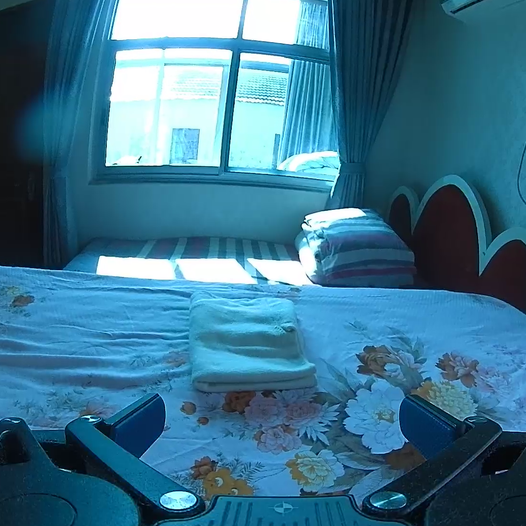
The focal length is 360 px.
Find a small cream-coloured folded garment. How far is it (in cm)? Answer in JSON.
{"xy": [247, 346], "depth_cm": 57.1}
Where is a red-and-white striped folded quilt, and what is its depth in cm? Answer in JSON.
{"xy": [357, 248], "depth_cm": 165.7}
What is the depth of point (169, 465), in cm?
35.9
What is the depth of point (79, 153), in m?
1.847
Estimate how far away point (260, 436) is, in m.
0.427
